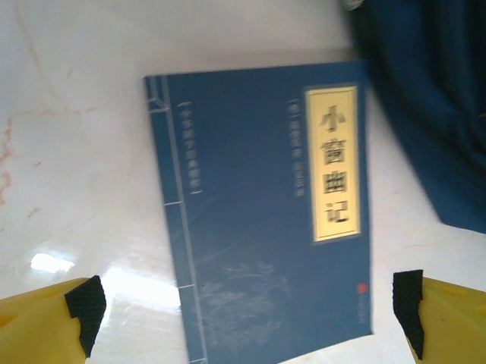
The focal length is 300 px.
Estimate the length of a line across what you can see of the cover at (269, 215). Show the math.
Actual span ≈ 12.3 cm
Endpoints: (168, 223), (367, 208)
Span in pixels = √((367 - 168)² + (223 - 208)²) = 200 px
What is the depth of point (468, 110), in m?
0.168
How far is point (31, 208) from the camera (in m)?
0.147
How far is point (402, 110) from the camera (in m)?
0.176
